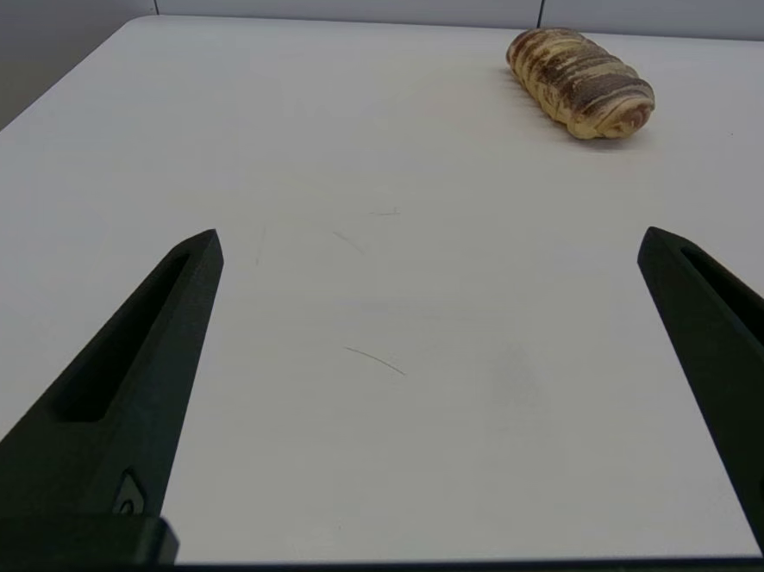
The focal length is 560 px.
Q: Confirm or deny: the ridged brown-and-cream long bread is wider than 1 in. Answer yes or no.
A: yes
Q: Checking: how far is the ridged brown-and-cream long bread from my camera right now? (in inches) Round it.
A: approximately 15 in
